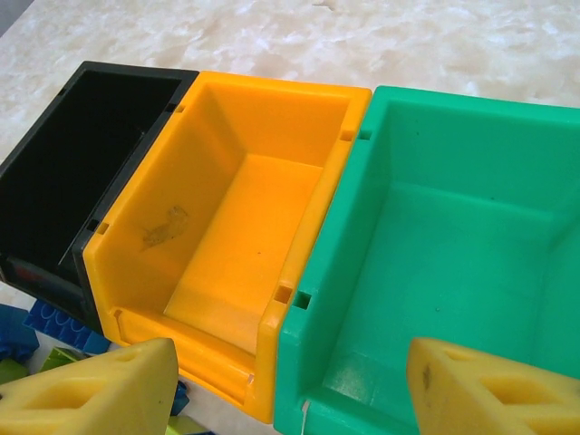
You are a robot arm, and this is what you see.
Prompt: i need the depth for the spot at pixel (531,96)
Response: 25.5 cm from the camera.

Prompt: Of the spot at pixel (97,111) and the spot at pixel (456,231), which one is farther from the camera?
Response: The spot at pixel (97,111) is the farther one.

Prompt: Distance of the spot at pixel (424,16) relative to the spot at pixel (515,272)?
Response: The distance is about 24.4 cm.

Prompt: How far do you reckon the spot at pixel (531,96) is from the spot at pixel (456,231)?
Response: About 12.4 cm.

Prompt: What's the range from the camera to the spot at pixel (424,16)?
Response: I'd say 32.0 cm.

